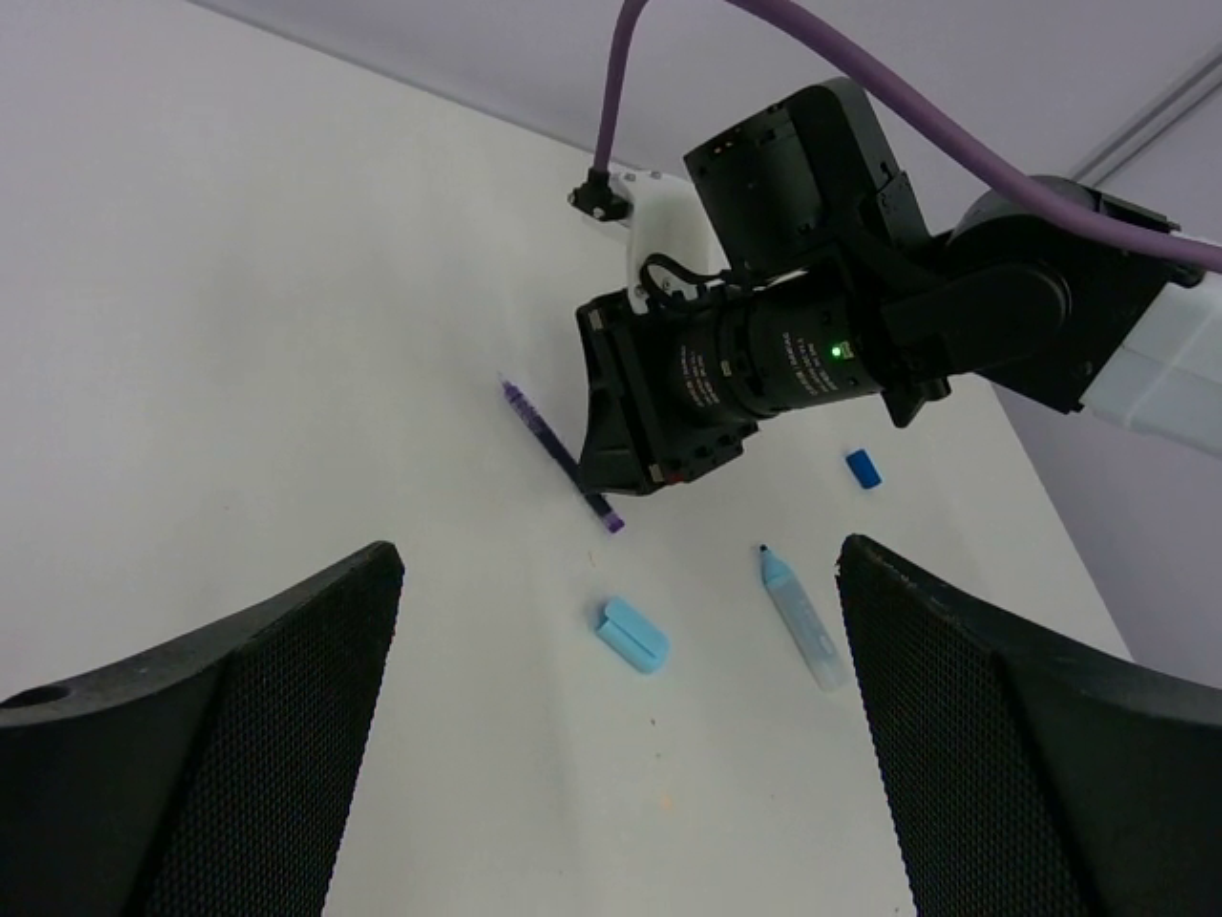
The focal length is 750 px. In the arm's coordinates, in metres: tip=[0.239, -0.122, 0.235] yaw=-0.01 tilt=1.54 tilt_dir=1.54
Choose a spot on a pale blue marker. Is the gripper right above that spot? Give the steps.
Pale blue marker: at (791, 600)
Going straight down, the gripper lands at: (335, 801)
Offset right in the picture ~ 0.256 m
Offset up in the picture ~ 0.150 m
Picture right, in the arm's axes = (cos(yaw), sin(yaw)) = (cos(-0.01), sin(-0.01)) = (1.000, -0.010)
Picture up, in the arm's axes = (-sin(yaw), cos(yaw)) = (0.010, 1.000)
Move = offset right * picture right + offset up * picture up = 0.256 * (1.000, -0.010) + 0.150 * (0.010, 1.000) = (0.258, 0.147) m
Goal = tip + move = (0.239, -0.122) + (0.258, 0.147) = (0.497, 0.025) m
Distance to move = sqrt(0.258**2 + 0.147**2) = 0.297 m
Lined up (within 0.02 m)? 0.297 >= 0.02, so no
